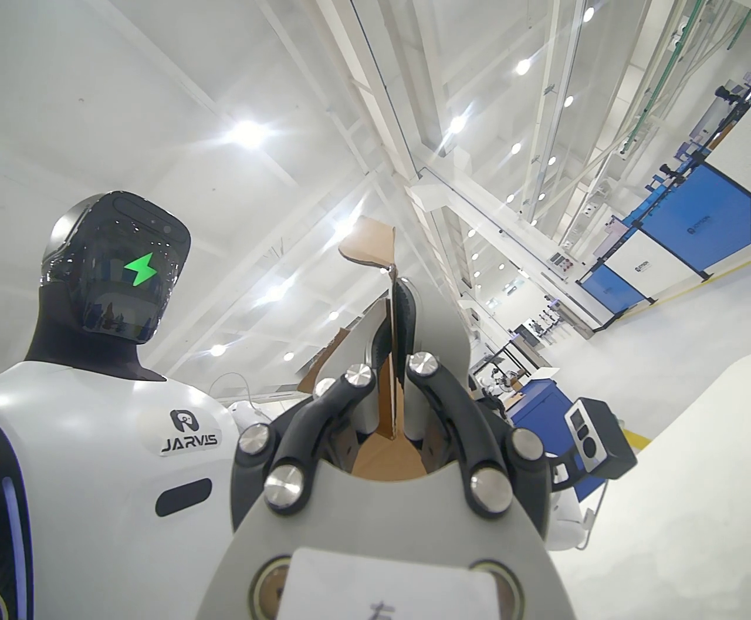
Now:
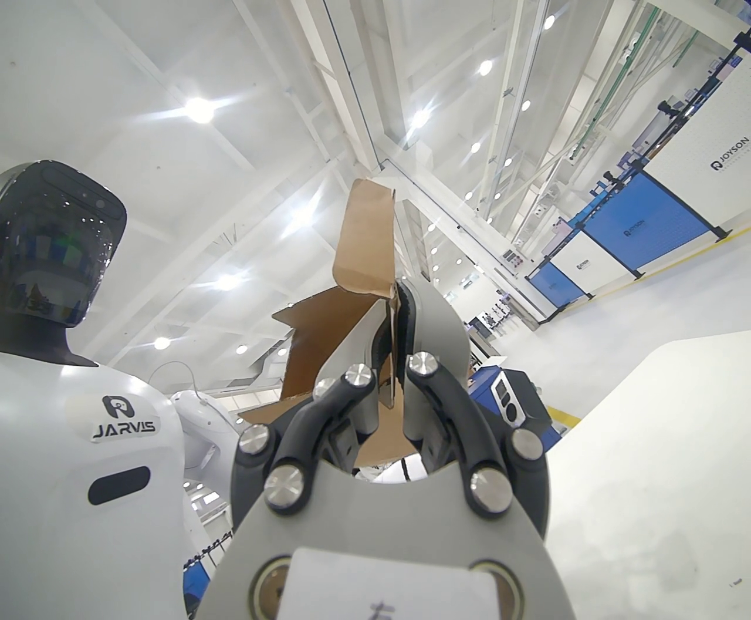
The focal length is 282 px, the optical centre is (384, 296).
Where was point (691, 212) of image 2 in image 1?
out of view
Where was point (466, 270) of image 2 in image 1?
[510, 276]
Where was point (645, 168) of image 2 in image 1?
[707, 159]
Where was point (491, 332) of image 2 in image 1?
[539, 340]
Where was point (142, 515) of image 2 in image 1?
[204, 525]
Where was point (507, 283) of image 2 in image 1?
[556, 288]
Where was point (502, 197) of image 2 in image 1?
[547, 198]
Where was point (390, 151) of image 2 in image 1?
[427, 159]
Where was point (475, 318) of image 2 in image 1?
[521, 326]
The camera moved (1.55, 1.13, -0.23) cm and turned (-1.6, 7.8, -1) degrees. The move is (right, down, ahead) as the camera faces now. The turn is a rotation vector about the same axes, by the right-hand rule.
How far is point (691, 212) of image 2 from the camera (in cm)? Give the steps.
In image 1: out of view, so can't triangulate
Depth by eye ≈ 282.3 cm
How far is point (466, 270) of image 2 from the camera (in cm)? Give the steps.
In image 1: (510, 276)
Lens distortion: small
With the camera's turn undone = (510, 276) rotated by (1.6, -7.8, 1) degrees = (467, 271)
Parallax in x = 467 - 466 = 1 px, too small to triangulate
Depth by eye ≈ 620.5 cm
